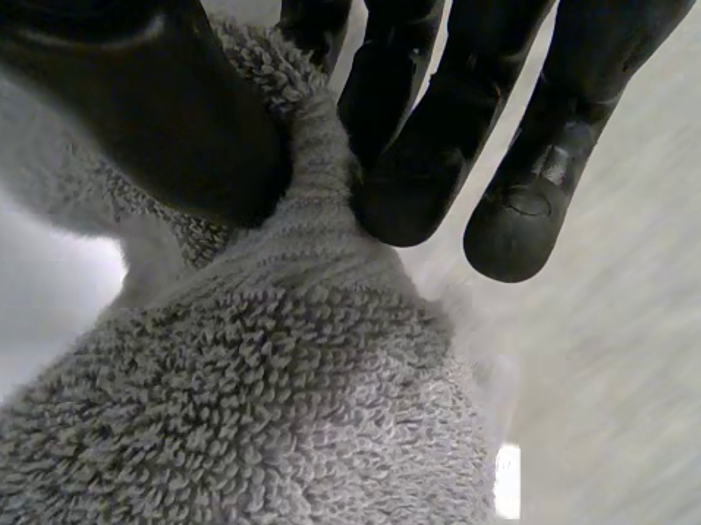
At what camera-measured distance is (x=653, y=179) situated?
0.56 m

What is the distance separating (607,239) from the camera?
1.877 ft

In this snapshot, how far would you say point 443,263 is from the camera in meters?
0.60

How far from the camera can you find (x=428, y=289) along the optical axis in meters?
0.61

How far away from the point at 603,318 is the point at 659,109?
0.21m

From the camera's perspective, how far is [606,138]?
0.57 metres

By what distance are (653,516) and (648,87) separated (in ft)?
1.38

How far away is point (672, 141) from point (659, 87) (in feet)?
0.17

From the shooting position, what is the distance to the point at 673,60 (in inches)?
21.84

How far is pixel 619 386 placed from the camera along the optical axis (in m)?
0.58

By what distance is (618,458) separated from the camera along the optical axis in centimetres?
58.1

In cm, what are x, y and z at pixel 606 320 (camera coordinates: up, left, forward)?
(-5.7, -25.1, 57.6)

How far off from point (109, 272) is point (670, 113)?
52.8 cm

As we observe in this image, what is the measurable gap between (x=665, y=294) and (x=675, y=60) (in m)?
0.22

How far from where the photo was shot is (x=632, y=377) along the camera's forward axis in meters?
0.57

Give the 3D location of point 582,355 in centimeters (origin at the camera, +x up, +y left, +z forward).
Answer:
(-9.3, -23.1, 58.2)

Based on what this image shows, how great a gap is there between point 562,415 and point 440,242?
21.4 cm

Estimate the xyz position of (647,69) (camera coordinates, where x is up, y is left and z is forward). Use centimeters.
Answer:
(18.2, -28.0, 55.8)
